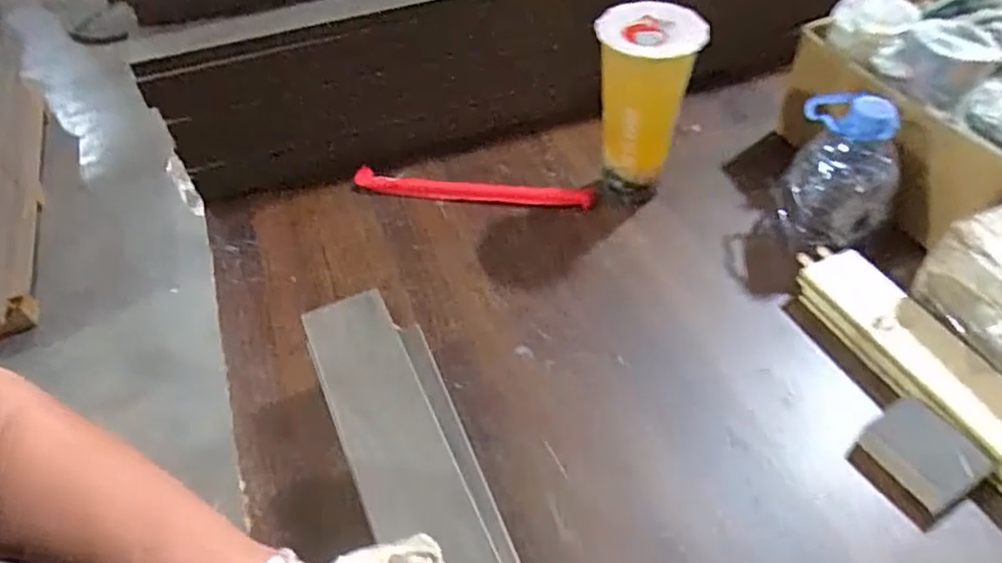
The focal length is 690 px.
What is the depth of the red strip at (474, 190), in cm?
72.4
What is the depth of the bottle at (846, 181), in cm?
59.9
